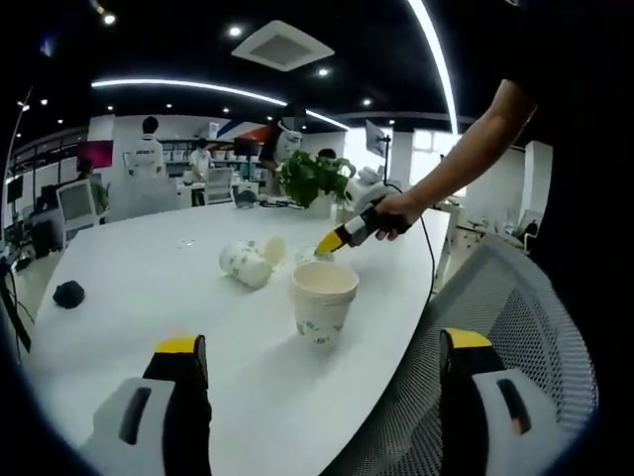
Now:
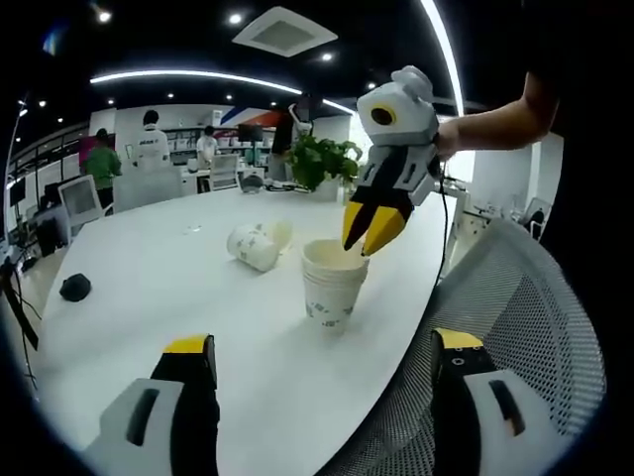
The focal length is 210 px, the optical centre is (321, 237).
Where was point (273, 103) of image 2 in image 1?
[270, 118]
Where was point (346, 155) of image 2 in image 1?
[339, 172]
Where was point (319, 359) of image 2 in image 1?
[310, 375]
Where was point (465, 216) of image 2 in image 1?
[458, 231]
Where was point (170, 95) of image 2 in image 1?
[169, 105]
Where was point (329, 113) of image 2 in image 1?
[324, 129]
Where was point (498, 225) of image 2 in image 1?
[489, 243]
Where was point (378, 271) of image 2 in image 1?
[369, 289]
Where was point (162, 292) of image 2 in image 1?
[155, 304]
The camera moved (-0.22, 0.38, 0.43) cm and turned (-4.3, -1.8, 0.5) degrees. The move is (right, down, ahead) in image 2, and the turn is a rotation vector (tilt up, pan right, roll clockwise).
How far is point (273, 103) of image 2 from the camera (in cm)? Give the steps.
In image 1: (270, 118)
Lens distortion: too large to triangulate
Depth by eye ~ 510.7 cm
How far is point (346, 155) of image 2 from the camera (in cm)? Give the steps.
In image 1: (339, 172)
Lens distortion: small
Corrected for the turn = (339, 172) rotated by (4.3, 1.8, -0.5) degrees = (346, 154)
Disparity in y = 154 - 155 = -1 px, too small to triangulate
Depth by eye ~ 86.8 cm
